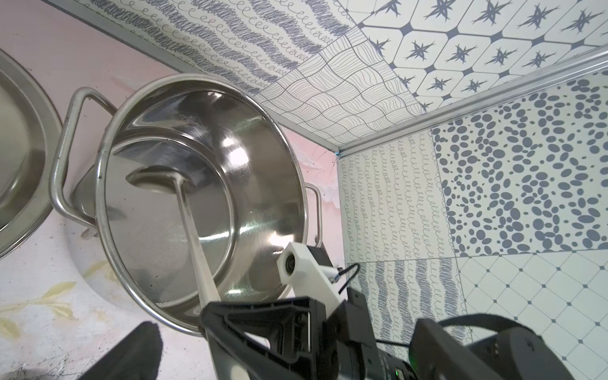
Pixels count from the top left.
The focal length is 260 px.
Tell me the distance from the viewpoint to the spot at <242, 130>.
around 392 millimetres
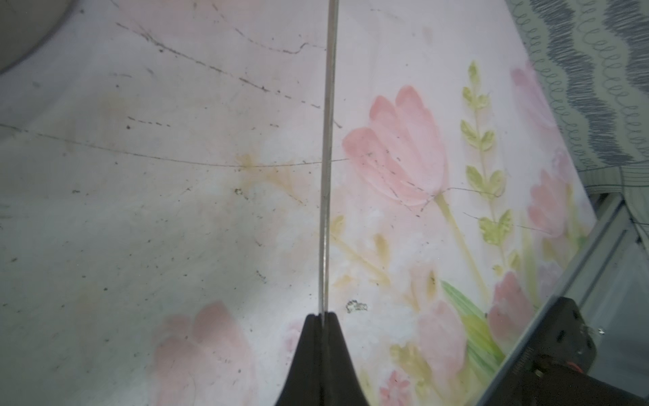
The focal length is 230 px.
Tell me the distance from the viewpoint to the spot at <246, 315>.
around 143 millimetres
